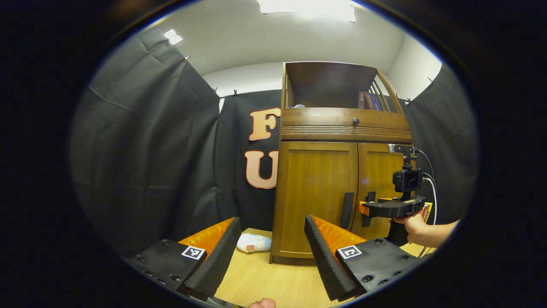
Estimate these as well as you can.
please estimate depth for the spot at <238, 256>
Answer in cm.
The camera is 46.9 cm from the spot at <238, 256>.
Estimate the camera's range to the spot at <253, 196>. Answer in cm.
It's about 101.5 cm away.
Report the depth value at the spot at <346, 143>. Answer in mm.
434 mm.
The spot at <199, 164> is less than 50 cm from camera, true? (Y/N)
N.
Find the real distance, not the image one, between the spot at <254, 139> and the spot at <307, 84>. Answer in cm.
Somewhere around 62.7 cm.
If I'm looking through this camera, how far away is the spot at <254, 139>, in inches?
It's about 42.2 in away.
